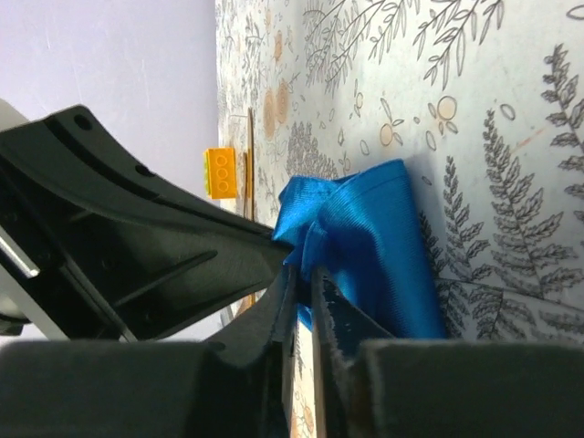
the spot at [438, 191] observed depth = 11.4 cm
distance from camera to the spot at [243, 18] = 39.2 cm
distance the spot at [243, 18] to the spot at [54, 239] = 31.9 cm
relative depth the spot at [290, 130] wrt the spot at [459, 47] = 15.4 cm
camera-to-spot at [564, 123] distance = 7.5 cm
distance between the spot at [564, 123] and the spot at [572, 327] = 4.0 cm
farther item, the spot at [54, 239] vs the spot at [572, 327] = The spot at [54, 239]
